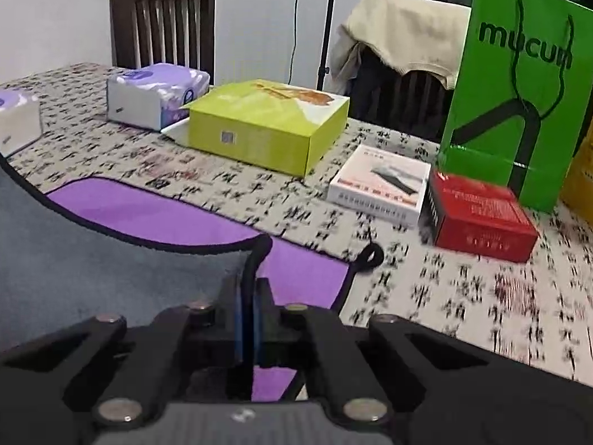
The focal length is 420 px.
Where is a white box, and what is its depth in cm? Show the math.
Location: (378, 182)
Edge pixels: (338, 172), (424, 197)
Span in the image = √((424 - 338)² + (197 - 172)²) = 90 px
True span ≈ 9.7 cm
Depth = focal length × true span / span in the image = 420 × 9.7 / 90 = 45.3 cm
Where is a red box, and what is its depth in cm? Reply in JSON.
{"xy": [478, 218], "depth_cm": 35.3}
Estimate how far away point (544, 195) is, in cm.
44.7
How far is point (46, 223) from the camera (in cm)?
20.8
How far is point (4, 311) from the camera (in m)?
0.162
